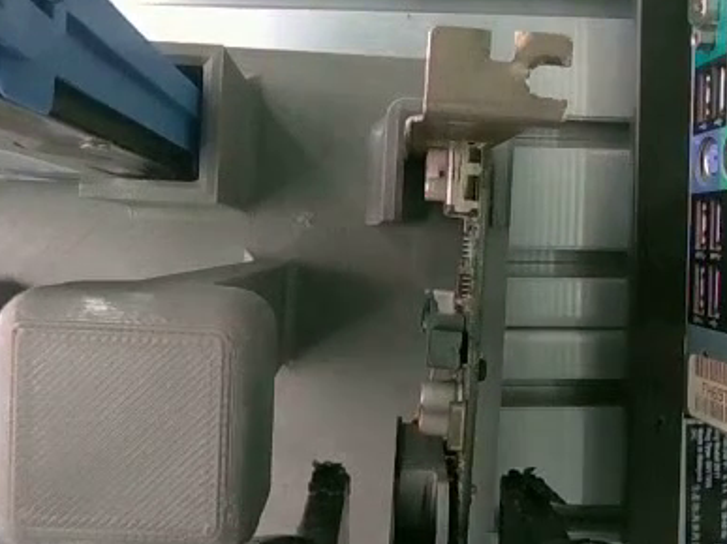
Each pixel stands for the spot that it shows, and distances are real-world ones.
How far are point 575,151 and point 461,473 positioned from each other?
0.117 meters

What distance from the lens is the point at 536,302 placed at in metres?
0.224

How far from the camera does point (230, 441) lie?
7.8 cm

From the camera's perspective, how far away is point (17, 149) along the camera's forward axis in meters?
0.135

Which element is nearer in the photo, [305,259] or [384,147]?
[384,147]

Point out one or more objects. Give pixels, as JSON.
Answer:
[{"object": "gpu", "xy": [457, 293]}]

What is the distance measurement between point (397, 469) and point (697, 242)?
0.108 m

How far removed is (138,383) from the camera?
7.7 cm

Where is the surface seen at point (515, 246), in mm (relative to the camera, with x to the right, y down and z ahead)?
(46, -8, 223)

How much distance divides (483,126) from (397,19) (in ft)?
0.401

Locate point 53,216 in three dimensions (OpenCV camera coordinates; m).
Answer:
(-0.090, -0.016, 0.217)

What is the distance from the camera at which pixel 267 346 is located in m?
0.084

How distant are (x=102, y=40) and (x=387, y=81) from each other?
0.116m

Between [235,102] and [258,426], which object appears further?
[235,102]

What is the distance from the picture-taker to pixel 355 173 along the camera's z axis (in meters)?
0.217

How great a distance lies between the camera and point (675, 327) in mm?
206

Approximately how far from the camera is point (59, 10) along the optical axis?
0.315 feet
